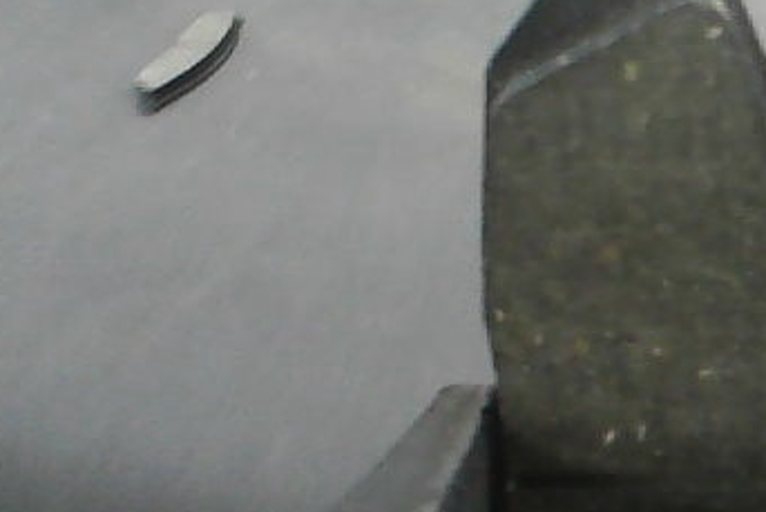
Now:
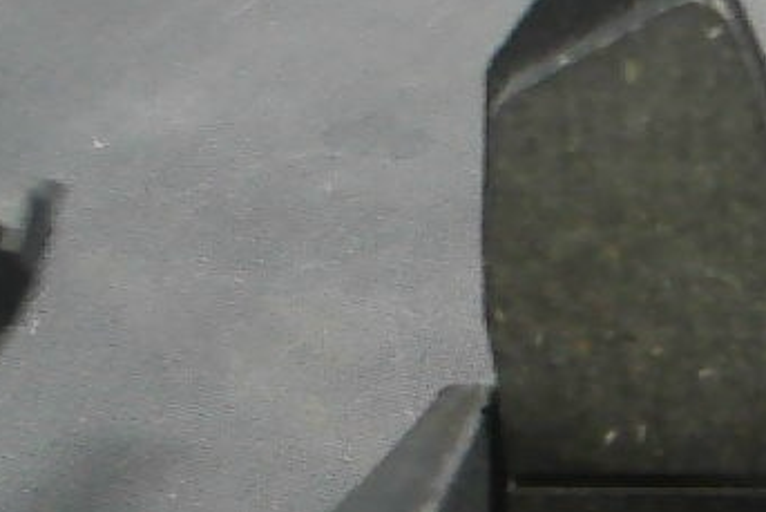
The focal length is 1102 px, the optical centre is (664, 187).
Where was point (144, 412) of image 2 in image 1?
[351, 114]
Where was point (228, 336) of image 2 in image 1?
[399, 73]
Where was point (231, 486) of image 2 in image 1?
[426, 148]
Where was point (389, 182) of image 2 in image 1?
out of view
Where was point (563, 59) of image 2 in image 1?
moved
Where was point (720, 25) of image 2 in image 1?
moved
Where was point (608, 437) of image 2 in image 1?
on the gripper
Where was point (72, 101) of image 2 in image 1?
out of view
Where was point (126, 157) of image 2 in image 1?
out of view
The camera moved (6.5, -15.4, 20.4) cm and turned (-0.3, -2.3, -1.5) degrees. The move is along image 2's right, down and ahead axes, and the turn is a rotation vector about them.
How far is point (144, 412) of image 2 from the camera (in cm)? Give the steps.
Match in image 1: (351, 114)
Lens distortion: small
Without the rotation = (351, 114) rotated by (0.3, 2.3, 1.5) degrees = (400, 101)
Disparity in y = 101 − 412 = -311 px
Pixels from centre = 101 − 187 = -86 px
Depth = (focal length × move down − pixels from centre × move ahead) ÷ disparity = (1102 × (-15.4) − (-86) × 20.4) ÷ (-311) = (-16970.8 − (-1754.4)) ÷ (-311) = -15216.4 ÷ (-311) = 48.9 cm
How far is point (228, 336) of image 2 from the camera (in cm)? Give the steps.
Match in image 1: (399, 73)
Lens distortion: small
Without the rotation = (399, 73) rotated by (0.3, 2.3, 1.5) degrees = (448, 62)
Disparity in y = 62 − 336 = -274 px
Pixels from centre = 62 − 187 = -125 px
Depth = (focal length × move down − pixels from centre × move ahead) ÷ disparity = (1102 × (-15.4) − (-125) × 20.4) ÷ (-274) = (-16970.8 − (-2550)) ÷ (-274) = -14420.8 ÷ (-274) = 52.6 cm
